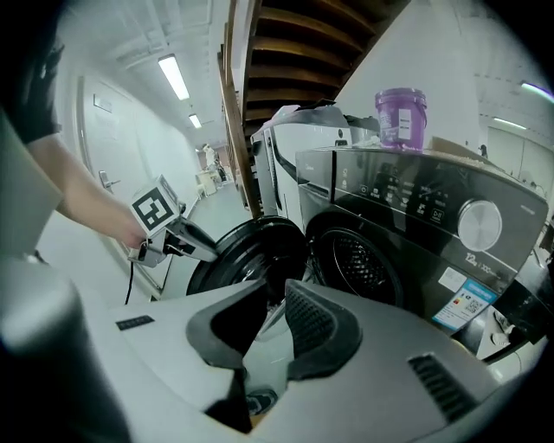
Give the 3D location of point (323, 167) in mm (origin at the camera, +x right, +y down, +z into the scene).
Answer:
(119, -131, 313)

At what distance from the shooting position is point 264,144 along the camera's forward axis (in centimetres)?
80.5

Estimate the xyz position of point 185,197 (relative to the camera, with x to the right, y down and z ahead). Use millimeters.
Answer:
(-2024, -460, 2545)

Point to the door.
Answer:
(247, 252)

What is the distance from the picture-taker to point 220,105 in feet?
8.890

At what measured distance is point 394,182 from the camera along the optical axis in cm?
16.4

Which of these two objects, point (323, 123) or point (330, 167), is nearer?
point (330, 167)

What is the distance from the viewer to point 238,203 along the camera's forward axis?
263.4 cm

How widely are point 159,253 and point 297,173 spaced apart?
18.10 inches

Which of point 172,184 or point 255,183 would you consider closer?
point 255,183

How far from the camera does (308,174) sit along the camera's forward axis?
0.391 meters

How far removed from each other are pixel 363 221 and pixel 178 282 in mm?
1450

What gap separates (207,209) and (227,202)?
46.5 centimetres

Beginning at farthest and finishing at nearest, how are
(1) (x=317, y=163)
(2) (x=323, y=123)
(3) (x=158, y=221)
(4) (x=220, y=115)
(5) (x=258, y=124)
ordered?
1. (4) (x=220, y=115)
2. (5) (x=258, y=124)
3. (2) (x=323, y=123)
4. (1) (x=317, y=163)
5. (3) (x=158, y=221)

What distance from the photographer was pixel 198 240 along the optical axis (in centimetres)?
24.2

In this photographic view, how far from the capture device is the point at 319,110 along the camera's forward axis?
0.567m

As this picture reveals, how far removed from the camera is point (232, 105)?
122.2 centimetres

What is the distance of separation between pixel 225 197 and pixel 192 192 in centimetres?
94.1
